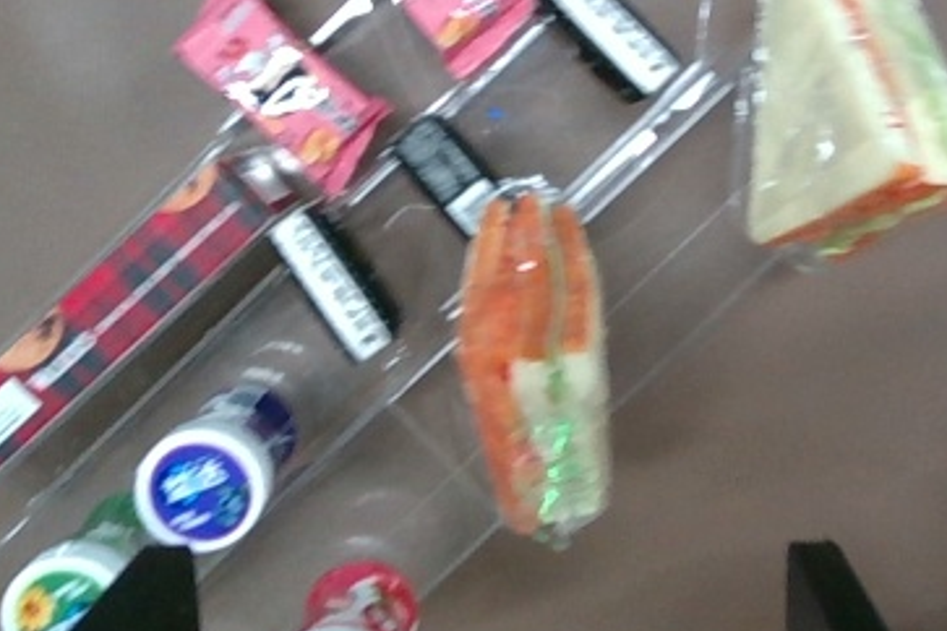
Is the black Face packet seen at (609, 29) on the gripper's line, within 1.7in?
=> nope
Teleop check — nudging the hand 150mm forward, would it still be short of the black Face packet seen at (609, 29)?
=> yep
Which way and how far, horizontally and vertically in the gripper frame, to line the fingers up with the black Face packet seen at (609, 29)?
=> right: 1.1in / up: 3.7in
